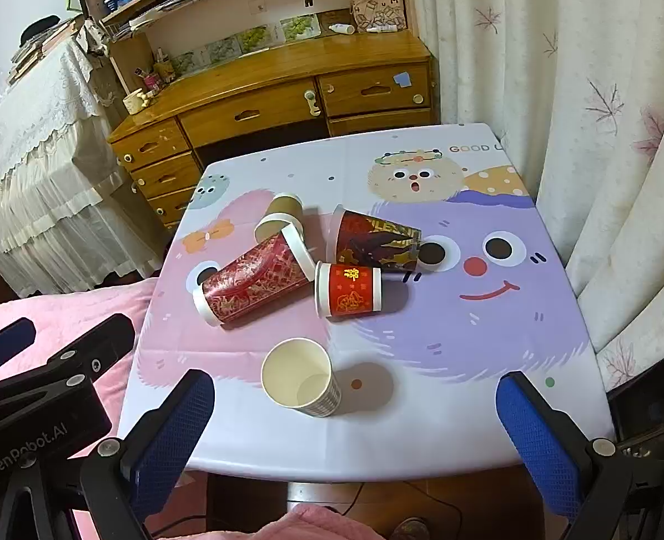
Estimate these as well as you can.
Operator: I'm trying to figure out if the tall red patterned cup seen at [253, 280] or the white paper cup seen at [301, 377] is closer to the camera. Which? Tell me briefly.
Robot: The white paper cup is closer.
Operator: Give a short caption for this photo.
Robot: Robot grippers over a cartoon-print tablecloth
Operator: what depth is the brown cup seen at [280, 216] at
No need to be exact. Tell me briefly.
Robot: Close to 58 centimeters.
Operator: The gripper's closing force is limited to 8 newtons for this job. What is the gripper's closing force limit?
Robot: 8 newtons
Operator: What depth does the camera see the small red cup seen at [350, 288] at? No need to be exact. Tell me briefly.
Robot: Estimated at 47 centimeters.
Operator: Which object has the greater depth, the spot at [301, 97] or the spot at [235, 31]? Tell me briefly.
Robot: The spot at [235, 31], I'd say.
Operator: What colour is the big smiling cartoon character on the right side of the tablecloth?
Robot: The smiling cartoon character is purple.
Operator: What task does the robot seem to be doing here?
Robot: Picking up or sorting cups
